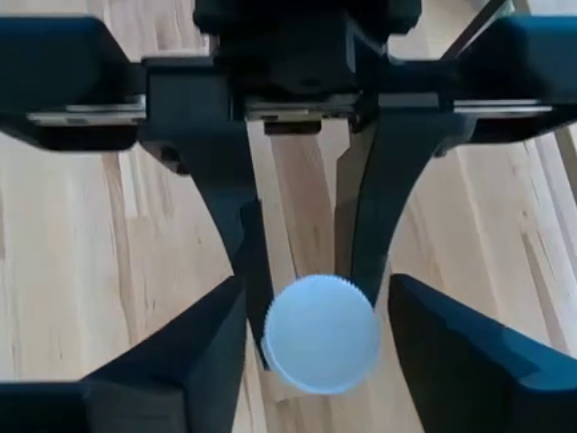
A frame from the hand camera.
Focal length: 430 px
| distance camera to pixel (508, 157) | 16.7 inches |
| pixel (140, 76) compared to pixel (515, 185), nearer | pixel (140, 76) |
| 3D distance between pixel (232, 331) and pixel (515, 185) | 16.1 inches |
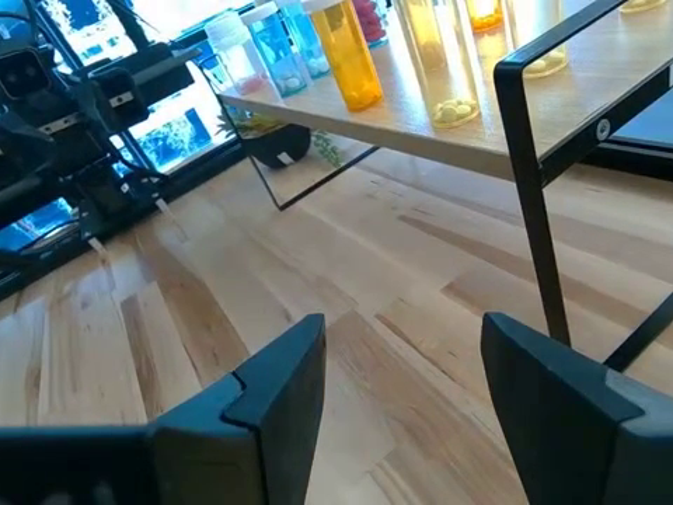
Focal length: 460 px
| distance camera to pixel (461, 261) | 13.7 inches |
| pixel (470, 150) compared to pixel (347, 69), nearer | pixel (470, 150) |
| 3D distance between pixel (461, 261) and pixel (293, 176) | 12.8 inches |
